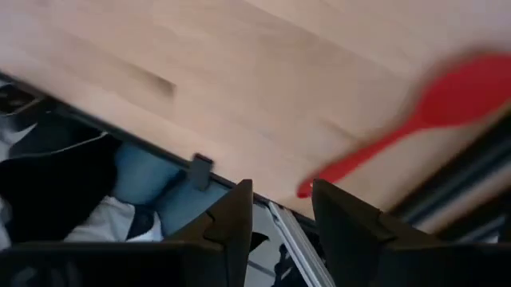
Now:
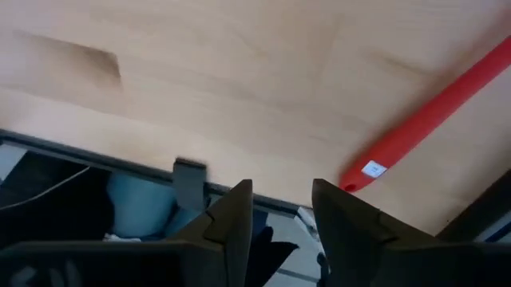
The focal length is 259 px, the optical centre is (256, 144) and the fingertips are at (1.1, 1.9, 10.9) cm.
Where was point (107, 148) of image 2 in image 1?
[140, 132]
